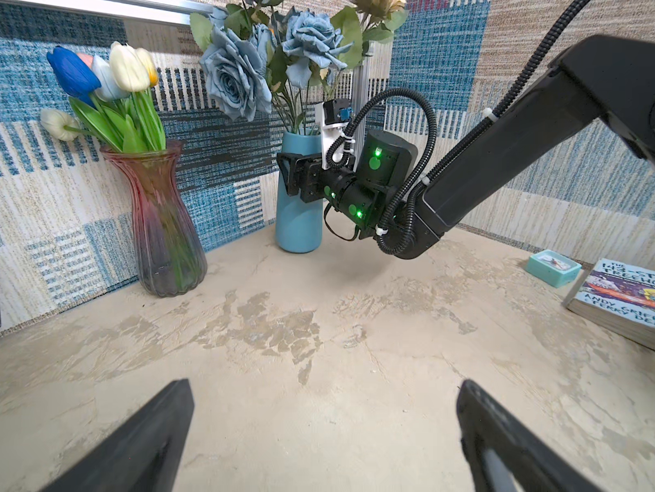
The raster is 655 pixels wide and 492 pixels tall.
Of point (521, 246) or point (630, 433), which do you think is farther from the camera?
point (521, 246)

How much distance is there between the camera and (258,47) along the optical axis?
368 mm

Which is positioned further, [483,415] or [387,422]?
[387,422]

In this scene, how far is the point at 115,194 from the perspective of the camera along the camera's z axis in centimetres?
44.6

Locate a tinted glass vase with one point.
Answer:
(165,230)

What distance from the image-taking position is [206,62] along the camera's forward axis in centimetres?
37.4

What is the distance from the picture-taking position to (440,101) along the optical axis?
0.674m

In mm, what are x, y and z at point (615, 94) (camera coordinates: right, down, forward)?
(232, -114, 223)

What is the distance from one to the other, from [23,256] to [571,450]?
2.320 feet

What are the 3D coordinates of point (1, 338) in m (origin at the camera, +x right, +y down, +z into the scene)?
(-0.443, 0.118, 0.366)

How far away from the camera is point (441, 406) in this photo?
0.314 metres

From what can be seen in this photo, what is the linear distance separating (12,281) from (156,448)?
51.0 centimetres

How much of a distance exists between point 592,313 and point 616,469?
0.230m

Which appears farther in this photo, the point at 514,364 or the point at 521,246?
the point at 521,246

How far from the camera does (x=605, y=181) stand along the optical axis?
535 mm

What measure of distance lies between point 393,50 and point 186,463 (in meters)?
0.856

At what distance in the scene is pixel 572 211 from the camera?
58.4 centimetres

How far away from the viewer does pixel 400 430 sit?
0.957ft

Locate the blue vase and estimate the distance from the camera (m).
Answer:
(297, 226), 0.533 m
